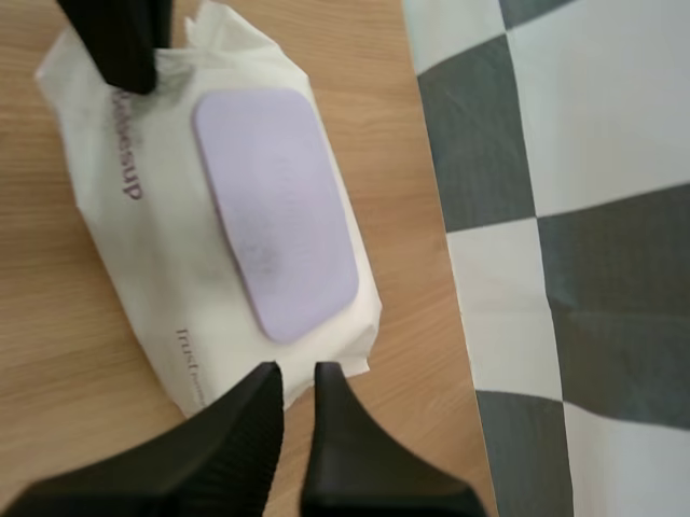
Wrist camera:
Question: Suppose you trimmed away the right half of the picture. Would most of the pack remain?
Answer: yes

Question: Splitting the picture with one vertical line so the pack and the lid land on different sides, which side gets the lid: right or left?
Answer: right

